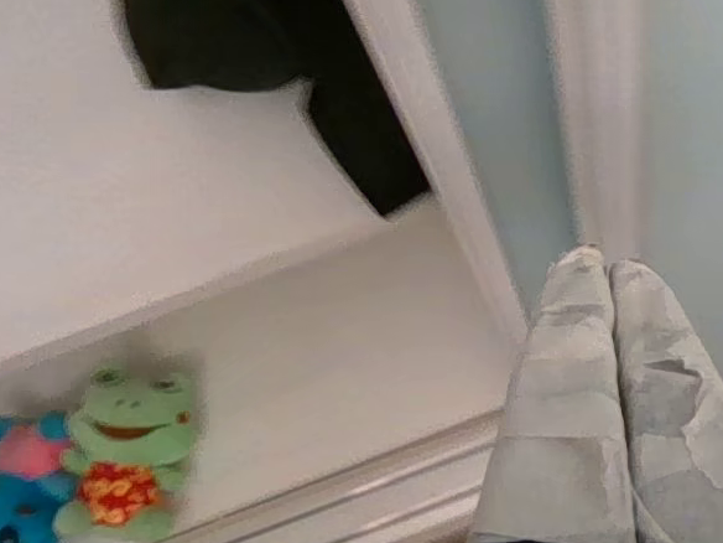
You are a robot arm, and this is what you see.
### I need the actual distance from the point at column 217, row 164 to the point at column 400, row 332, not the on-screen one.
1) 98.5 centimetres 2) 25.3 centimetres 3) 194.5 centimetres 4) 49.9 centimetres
4

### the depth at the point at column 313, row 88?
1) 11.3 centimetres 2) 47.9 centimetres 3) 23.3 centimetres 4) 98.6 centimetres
2

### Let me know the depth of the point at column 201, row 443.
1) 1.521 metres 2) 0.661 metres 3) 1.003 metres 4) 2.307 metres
3

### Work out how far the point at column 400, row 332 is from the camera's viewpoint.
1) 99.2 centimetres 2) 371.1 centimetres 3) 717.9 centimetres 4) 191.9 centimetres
1

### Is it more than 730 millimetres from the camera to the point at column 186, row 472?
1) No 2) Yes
2

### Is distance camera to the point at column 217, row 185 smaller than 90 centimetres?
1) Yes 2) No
1

